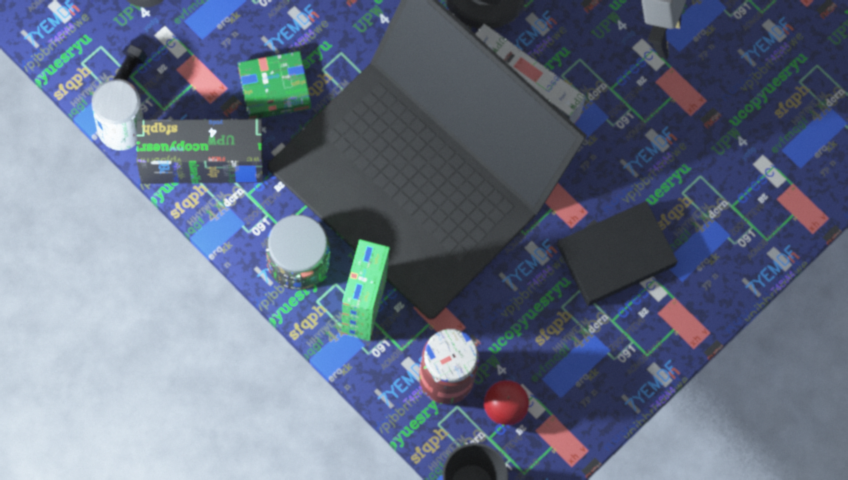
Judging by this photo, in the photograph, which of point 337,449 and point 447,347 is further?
point 337,449

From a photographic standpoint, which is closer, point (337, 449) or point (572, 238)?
point (572, 238)

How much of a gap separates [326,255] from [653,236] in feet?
1.521

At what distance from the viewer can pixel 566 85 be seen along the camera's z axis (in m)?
3.939

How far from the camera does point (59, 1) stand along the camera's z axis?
4.038 m

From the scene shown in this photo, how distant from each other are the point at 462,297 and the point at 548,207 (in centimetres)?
18.1

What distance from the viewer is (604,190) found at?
3.993 m

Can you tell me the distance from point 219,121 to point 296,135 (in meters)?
0.140

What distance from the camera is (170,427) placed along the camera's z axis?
4828 mm

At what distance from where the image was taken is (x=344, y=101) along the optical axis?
4.001 meters

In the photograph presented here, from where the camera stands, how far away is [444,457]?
3.877m

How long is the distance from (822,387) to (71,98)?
1.561 meters

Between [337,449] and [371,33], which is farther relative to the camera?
[337,449]

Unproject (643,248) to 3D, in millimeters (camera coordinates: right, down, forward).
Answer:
(308, 12, 3943)

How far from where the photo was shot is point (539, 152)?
388.4cm

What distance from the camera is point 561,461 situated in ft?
12.738

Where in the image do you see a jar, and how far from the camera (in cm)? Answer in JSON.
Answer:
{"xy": [297, 252], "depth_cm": 385.0}

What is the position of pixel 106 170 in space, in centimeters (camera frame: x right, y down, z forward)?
(-55.8, -12.2, 495.0)
